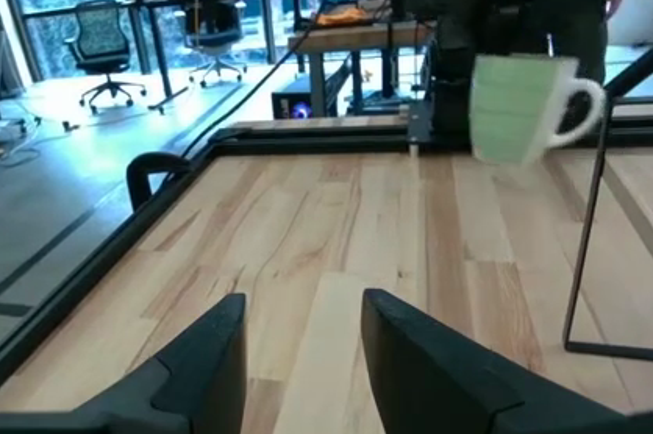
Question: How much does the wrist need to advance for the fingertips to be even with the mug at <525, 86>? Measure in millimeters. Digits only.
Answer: 336

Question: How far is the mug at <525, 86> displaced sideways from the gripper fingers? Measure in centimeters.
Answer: right: 21.3

